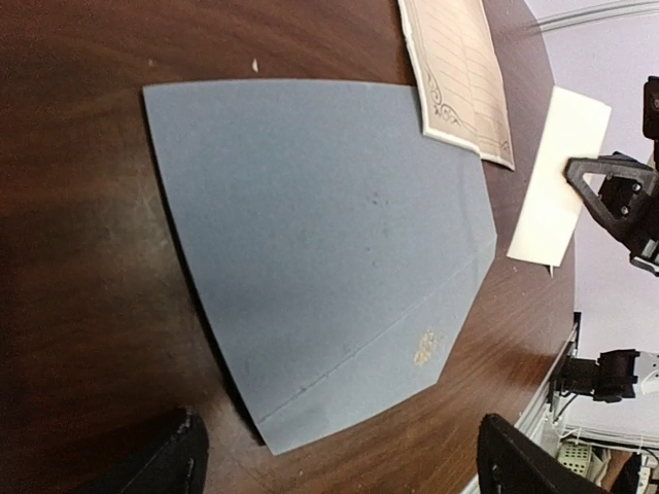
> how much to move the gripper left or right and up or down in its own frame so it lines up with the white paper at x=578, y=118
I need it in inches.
Move 7 in to the right and 4 in up.
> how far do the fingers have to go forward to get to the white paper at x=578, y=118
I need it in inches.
It's 6 in.
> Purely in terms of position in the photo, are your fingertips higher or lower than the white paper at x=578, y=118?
The fingertips are lower in the photo.
